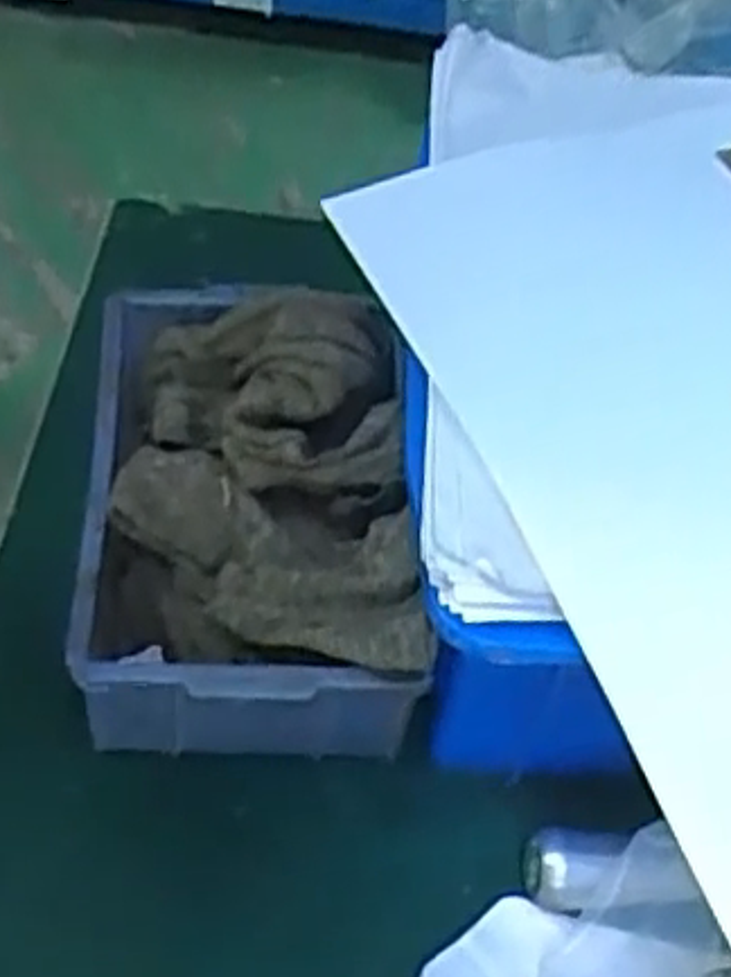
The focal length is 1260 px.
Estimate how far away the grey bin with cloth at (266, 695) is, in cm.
37.2
